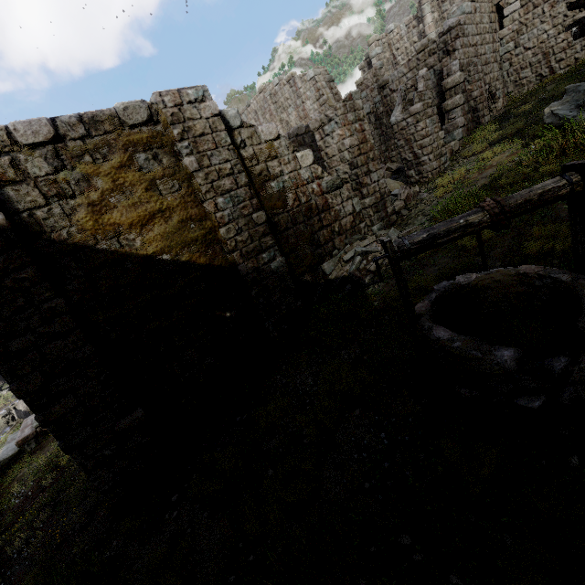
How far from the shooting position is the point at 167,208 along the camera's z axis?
21.5ft

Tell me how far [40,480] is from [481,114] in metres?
23.4

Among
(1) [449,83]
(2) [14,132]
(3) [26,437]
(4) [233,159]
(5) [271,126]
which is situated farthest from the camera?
(1) [449,83]

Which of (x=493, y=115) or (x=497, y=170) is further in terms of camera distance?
(x=493, y=115)

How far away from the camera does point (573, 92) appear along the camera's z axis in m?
8.77

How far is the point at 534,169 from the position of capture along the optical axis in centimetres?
763

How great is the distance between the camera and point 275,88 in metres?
23.6

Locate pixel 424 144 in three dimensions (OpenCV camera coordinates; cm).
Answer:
(547, -611, 1211)

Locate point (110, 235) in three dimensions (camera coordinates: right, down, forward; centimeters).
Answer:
(-372, -116, 596)

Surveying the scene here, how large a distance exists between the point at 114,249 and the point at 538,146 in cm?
1105

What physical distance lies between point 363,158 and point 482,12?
545 inches

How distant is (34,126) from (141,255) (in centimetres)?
279

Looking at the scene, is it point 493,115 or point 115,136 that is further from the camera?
point 493,115

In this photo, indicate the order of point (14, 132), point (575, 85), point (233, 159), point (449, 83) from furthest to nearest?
point (449, 83) → point (575, 85) → point (233, 159) → point (14, 132)

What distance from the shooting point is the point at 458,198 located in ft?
27.0

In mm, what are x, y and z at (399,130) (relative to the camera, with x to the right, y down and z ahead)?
(4616, -6973, 12570)

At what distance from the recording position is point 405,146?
12.7 m

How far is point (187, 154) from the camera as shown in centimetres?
650

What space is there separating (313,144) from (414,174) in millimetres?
5513

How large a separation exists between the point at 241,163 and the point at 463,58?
14438 millimetres

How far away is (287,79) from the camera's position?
2227cm

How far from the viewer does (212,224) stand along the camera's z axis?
7.01 metres

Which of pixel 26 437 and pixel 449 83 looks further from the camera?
pixel 449 83
